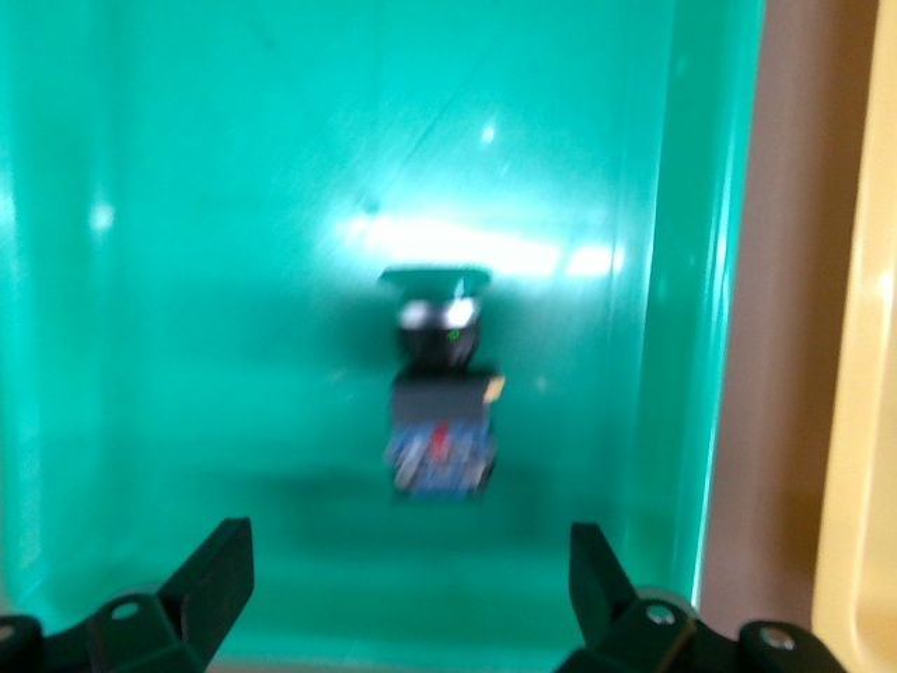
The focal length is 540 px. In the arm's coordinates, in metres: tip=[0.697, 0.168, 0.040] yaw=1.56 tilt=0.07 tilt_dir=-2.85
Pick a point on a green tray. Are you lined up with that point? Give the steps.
Green tray: pixel (219, 167)
Spot straight below the gripper: (421, 506)
Gap right in the image ~ -0.075 m
Gap up in the image ~ 0.123 m
Image right, in the arm's axes = (cos(yaw), sin(yaw)) = (cos(1.56), sin(1.56)) = (0.011, 1.000)
Image up, in the arm's axes = (-sin(yaw), cos(yaw)) = (-1.000, 0.011)
Move = gap right * image right + gap up * image up = -0.075 * (0.011, 1.000) + 0.123 * (-1.000, 0.011) = (-0.124, -0.074) m
Goal = tip + move = (0.697, 0.168) + (-0.124, -0.074) = (0.573, 0.094) m
Length of the move = sqrt((-0.124)**2 + (-0.074)**2) = 0.144 m
Lined up (within 0.02 m)? 0.144 >= 0.02, so no
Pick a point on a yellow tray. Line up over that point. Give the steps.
Yellow tray: pixel (861, 518)
Spot straight below the gripper: (421, 506)
Gap right in the image ~ 0.155 m
Gap up in the image ~ -0.007 m
Image right, in the arm's axes = (cos(yaw), sin(yaw)) = (cos(1.56), sin(1.56)) = (0.011, 1.000)
Image up, in the arm's axes = (-sin(yaw), cos(yaw)) = (-1.000, 0.011)
Move = gap right * image right + gap up * image up = 0.155 * (0.011, 1.000) + (-0.007) * (-1.000, 0.011) = (0.009, 0.155) m
Goal = tip + move = (0.697, 0.168) + (0.009, 0.155) = (0.706, 0.323) m
Length of the move = sqrt(0.009**2 + 0.155**2) = 0.155 m
Already lined up (within 0.02 m)? 0.155 >= 0.02, so no
